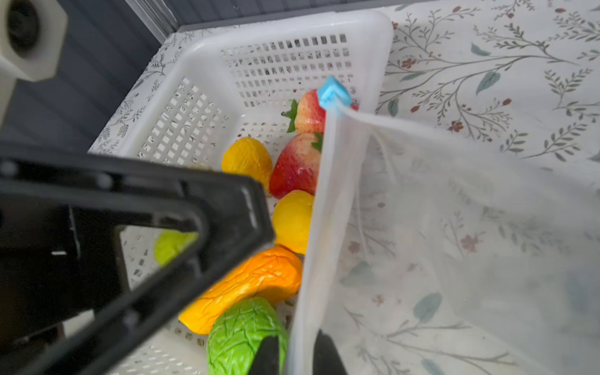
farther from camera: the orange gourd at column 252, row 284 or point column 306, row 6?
point column 306, row 6
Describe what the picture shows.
A gripper holds a translucent white bag with a blue piece at its top corner, in front of a white basket of colorful toy fruits and vegetables on a floral-patterned surface.
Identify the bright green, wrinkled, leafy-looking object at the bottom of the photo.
It looks like a toy cabbage.
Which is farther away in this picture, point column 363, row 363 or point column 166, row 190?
point column 363, row 363
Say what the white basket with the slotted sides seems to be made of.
White plastic.
